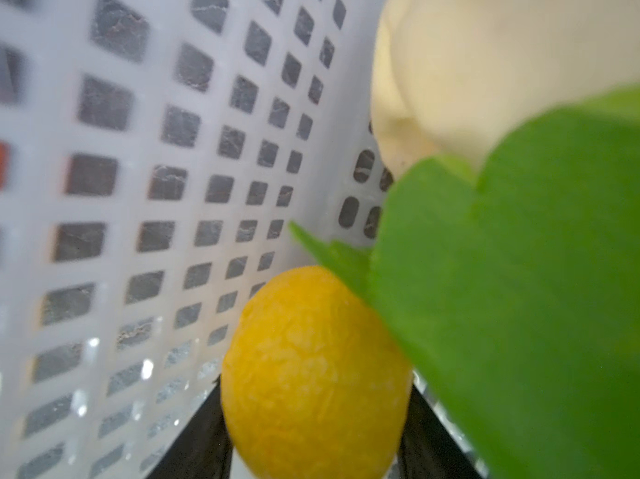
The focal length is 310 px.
What is the distance that the fingertips are from the big yellow fruit near (315, 366)? Tell me briefly. It measures 3.9 cm.
